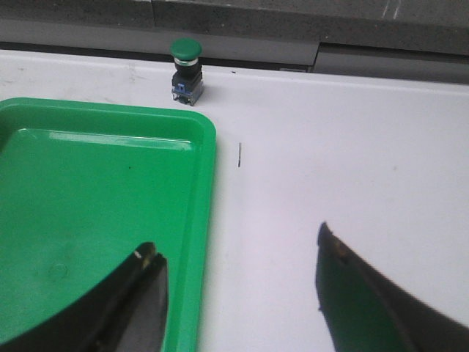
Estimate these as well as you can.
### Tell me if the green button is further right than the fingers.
no

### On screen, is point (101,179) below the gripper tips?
No.

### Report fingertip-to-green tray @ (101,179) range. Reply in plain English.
About 12.3 inches straight-line.

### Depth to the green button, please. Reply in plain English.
Its depth is about 16.7 inches.

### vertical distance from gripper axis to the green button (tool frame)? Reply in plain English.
The green button is 2.0 inches up.

